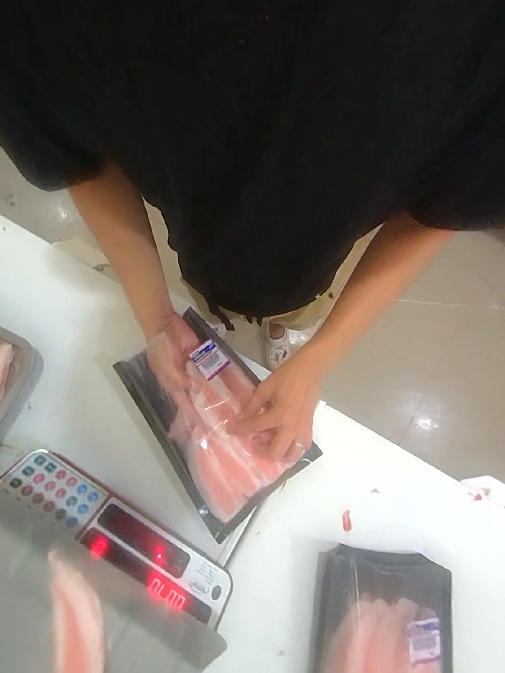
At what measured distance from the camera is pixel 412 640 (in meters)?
0.404

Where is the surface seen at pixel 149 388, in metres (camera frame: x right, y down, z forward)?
(-0.158, 0.080, 0.468)

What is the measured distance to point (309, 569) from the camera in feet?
1.475

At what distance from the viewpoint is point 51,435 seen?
50.2 cm

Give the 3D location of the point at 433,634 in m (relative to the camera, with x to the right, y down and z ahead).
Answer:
(0.245, 0.403, 0.413)

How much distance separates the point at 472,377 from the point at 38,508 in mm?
1746

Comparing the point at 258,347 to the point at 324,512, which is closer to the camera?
the point at 324,512

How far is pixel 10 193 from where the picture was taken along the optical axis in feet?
5.319

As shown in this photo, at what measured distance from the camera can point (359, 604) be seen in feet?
1.415

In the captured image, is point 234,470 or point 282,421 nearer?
point 282,421

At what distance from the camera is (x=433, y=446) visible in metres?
1.463

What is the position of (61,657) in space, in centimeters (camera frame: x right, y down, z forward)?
(-21.3, 36.0, 34.2)

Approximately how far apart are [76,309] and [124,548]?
0.384 metres

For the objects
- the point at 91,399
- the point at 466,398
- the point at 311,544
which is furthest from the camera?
the point at 466,398

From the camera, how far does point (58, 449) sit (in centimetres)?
49.7

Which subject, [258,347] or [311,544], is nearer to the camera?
[311,544]

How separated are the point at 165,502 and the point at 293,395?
0.842 feet

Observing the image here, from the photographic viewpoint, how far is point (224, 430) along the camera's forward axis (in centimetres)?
44.9

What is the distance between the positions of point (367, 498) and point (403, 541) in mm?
78

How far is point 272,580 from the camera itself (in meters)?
0.449

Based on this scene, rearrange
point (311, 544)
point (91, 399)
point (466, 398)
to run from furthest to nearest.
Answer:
point (466, 398)
point (91, 399)
point (311, 544)

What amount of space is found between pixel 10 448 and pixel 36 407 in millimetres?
71

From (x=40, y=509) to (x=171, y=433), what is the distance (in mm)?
190
